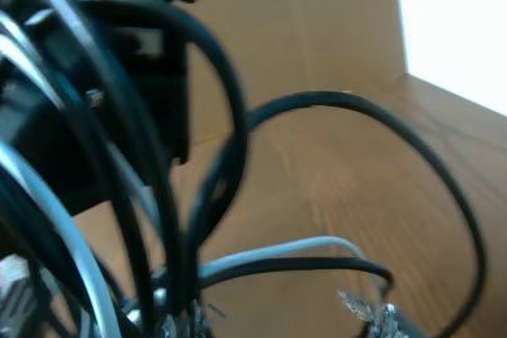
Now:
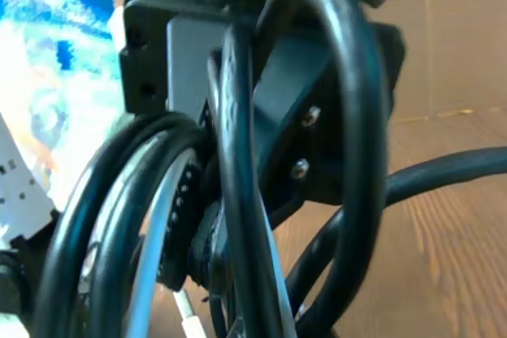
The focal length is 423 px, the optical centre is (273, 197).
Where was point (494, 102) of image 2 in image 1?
[370, 79]
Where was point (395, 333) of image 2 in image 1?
[303, 304]
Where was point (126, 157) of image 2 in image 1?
moved
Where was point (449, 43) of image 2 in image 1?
[319, 31]
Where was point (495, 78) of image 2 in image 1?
[366, 58]
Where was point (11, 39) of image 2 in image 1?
out of view
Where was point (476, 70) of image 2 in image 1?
[348, 53]
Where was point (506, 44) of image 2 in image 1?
[369, 26]
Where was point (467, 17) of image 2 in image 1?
[330, 5]
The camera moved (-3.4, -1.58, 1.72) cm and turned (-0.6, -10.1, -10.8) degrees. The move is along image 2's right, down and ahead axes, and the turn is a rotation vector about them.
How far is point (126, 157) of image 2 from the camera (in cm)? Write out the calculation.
In image 1: it moved, so can't triangulate
Estimated depth ≈ 8.2 cm
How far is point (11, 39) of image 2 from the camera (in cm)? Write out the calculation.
In image 1: out of view, so can't triangulate
Estimated depth ≈ 89.2 cm
